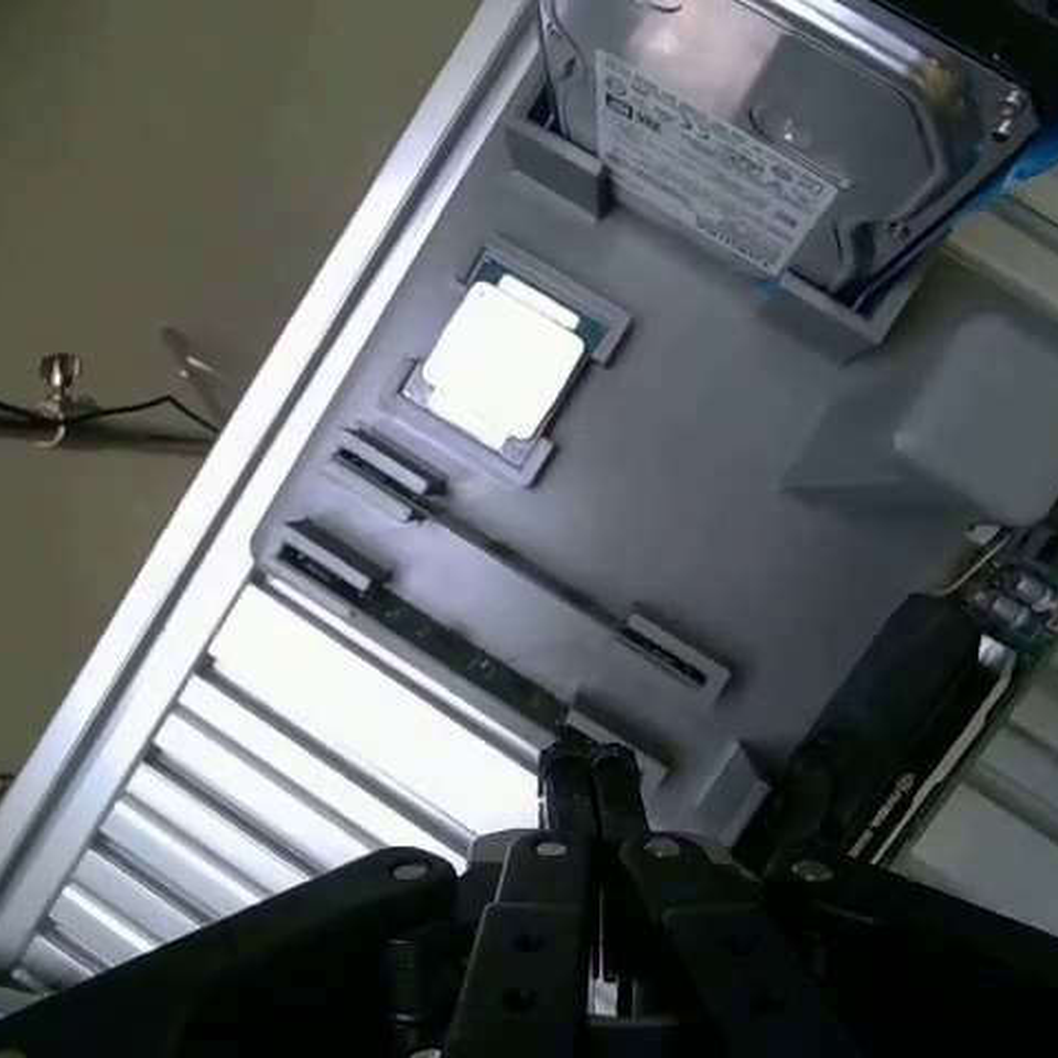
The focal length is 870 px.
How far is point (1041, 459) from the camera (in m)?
0.14
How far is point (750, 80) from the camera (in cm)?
16.6
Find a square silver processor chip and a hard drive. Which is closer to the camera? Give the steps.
Square silver processor chip: pixel (508, 353), depth ≈ 27.6 cm
Hard drive: pixel (807, 133), depth ≈ 17.1 cm
Compare the depths: 17.1 < 27.6
Closer to the camera: hard drive
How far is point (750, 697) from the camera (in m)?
0.28
